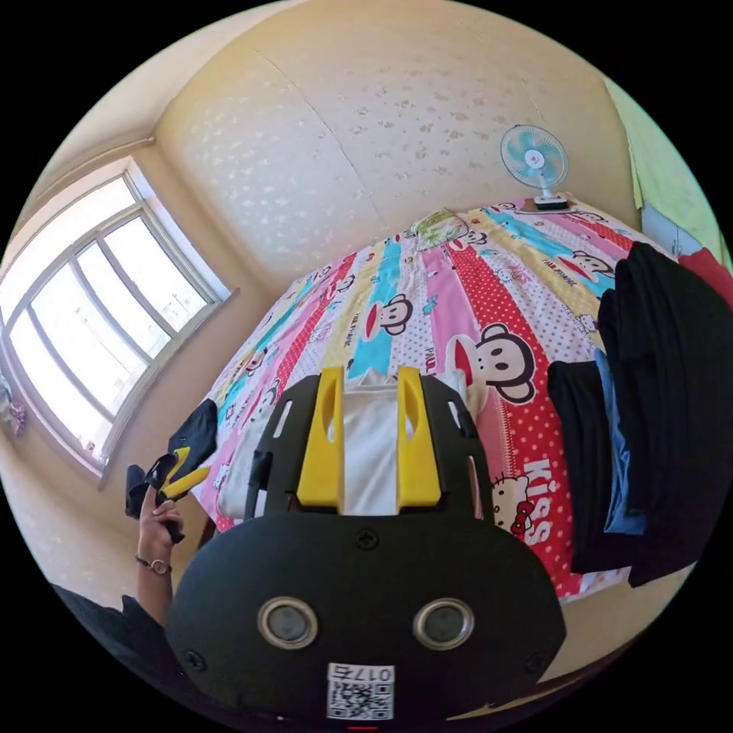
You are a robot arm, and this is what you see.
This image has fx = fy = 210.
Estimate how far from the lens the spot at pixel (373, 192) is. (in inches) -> ~45.5 inches
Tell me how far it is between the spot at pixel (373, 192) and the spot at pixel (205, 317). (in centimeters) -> ~165.8 centimeters
